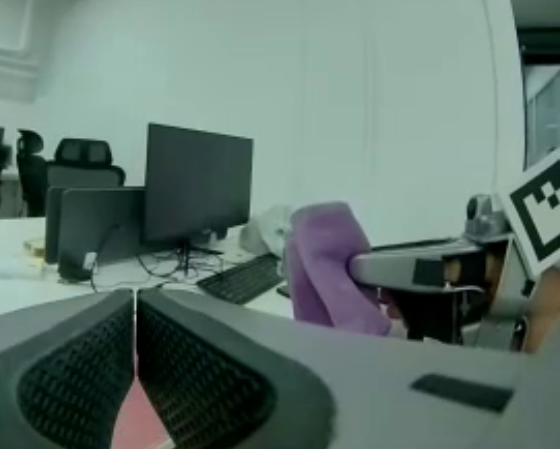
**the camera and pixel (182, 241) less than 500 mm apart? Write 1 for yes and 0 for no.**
0

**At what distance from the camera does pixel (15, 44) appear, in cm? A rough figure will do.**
200 cm

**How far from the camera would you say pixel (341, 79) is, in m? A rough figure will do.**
1.37 m

